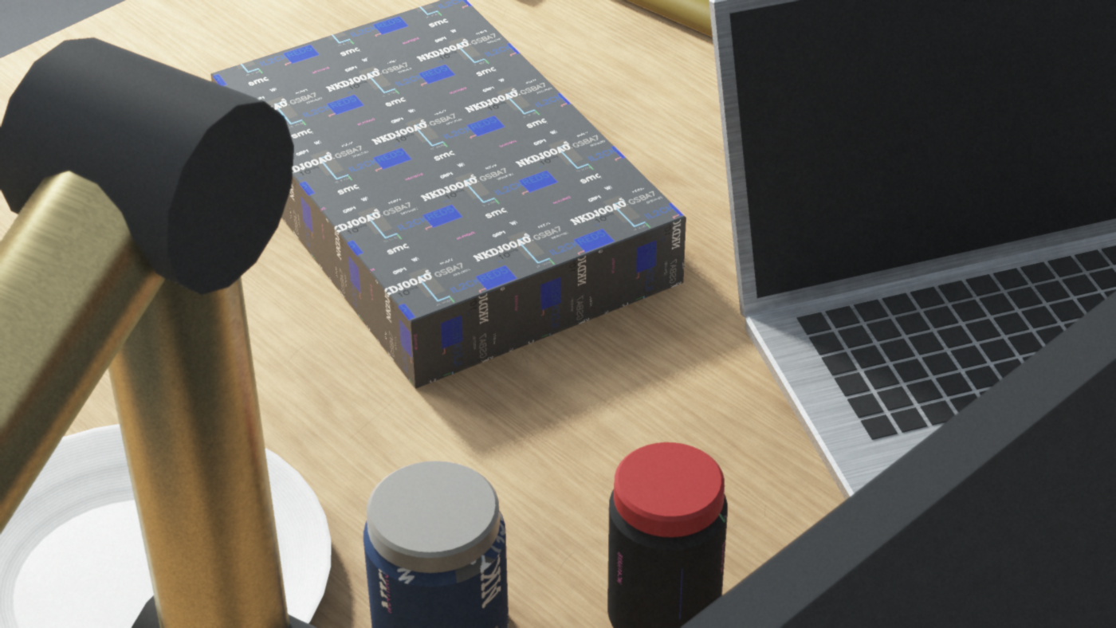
- how far is the jar at (665, 536) from pixel (97, 569) in real life
Report lengths in cm.
= 32
- how far is the box at (458, 190) from pixel (691, 5) in real life
Report lengths in cm.
= 30
- how far is pixel (983, 191) from pixel (610, 234) in real life
Report lengths in cm.
= 24
- how far is pixel (275, 437) from pixel (360, 217) in real life
Report lengths in cm.
= 15
- Measured from the camera, is the box at (458, 190) farther than the jar at (665, 536)? Answer yes or no.
= Yes.
- What is the depth value of pixel (866, 102)? Report lengths in cm.
= 128
- What depth would a depth sensor at the camera report for pixel (275, 437)? Report lengths in cm.
= 124
- Find the depth of pixel (691, 5). Report lengths in cm.
= 154
